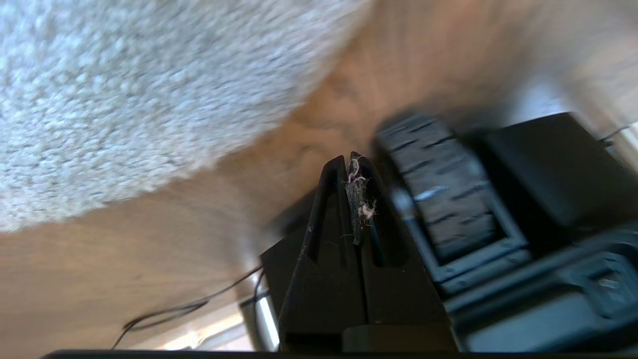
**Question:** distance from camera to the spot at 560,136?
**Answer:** 0.346 m

